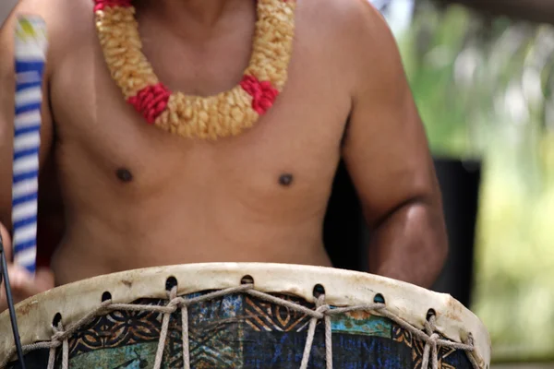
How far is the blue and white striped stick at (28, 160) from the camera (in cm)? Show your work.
Edge pixels: (31, 14), (26, 270)
Actual size ≈ 31.3 cm
Apparent size = √((31 - 26)² + (270 - 14)²) = 256 px
Focal length ≈ 1980 px
Distance = focal length · actual size / apparent size = 1980 · 31.3 / 256 = 242.1 cm
